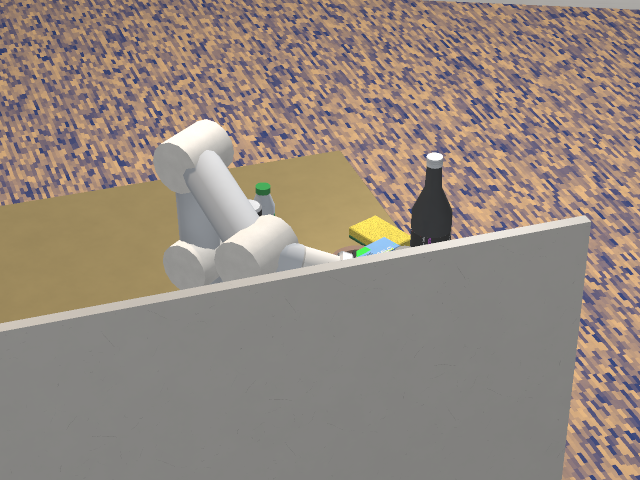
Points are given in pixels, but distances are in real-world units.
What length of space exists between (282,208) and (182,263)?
1.638ft

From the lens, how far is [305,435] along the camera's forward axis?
2.478 meters

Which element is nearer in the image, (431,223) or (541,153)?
(431,223)

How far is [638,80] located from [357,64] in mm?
969

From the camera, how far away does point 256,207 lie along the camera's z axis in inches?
120.67

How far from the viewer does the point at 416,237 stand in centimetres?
295.9

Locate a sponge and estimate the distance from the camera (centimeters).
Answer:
(376, 231), 320.1 centimeters

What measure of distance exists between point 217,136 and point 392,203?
201.0cm

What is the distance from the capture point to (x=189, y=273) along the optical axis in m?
2.868

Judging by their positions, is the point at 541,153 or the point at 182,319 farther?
the point at 541,153

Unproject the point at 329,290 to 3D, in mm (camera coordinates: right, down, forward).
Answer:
(14, 74, 2350)

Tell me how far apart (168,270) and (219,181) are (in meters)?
0.269

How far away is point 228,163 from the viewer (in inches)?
111.13

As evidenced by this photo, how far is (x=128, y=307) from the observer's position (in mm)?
2245

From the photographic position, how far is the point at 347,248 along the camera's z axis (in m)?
3.104

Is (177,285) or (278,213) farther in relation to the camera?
(278,213)

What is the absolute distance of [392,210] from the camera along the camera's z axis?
15.507 feet

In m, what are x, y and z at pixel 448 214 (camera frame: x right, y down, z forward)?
(0.237, -0.047, 2.938)
